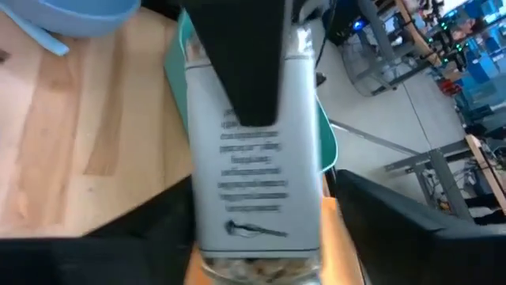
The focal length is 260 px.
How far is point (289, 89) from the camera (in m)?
0.080
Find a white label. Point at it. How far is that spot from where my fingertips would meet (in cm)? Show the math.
Where the fingertips would meet: pixel (277, 184), depth ~ 10.9 cm
White label: pixel (257, 176), depth ~ 8.3 cm
Forward = object depth - fingertip depth = 8.3 - 10.9 = -2.6 cm
Right of the fingertips ~ -0.9 cm
Down from the fingertips ~ -0.7 cm
Total distance = sqrt(forward**2 + right**2 + down**2) = sqrt((-2.6)**2 + (-0.9)**2 + (-0.7)**2) = 2.8 cm
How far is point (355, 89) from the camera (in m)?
3.223
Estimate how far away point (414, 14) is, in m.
2.918
